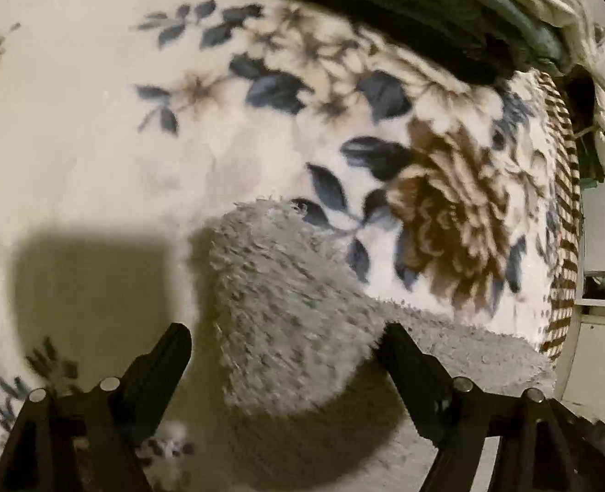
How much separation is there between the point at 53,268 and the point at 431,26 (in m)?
0.340

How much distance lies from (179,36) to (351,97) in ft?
0.405

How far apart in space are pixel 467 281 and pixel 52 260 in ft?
0.950

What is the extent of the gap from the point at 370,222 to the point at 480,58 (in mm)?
226

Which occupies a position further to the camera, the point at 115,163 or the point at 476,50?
the point at 476,50

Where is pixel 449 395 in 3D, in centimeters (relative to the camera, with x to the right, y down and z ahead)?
(4.4, 4.4, 6.6)

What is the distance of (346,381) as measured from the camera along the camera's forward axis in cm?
10.0

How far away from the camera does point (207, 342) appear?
0.463ft

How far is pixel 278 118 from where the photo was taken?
0.152m

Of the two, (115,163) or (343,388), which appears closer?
(343,388)

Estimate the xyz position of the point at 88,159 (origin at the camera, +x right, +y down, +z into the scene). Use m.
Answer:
(-0.117, -0.049, 0.117)

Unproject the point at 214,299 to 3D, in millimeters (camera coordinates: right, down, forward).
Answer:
(-46, 28, 142)

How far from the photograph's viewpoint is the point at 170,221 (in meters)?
0.134

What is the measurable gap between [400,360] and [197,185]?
0.411 feet

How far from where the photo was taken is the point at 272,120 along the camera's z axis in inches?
5.94

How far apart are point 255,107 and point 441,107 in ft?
0.524

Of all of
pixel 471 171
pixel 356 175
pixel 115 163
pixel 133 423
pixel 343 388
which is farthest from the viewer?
pixel 471 171

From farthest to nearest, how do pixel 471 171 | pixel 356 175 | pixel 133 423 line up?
pixel 471 171, pixel 356 175, pixel 133 423

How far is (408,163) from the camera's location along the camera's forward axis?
182 mm

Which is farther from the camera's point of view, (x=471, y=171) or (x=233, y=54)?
(x=471, y=171)

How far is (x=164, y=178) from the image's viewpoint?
0.433 feet

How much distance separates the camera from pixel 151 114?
0.421ft

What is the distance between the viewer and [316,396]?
0.098 meters
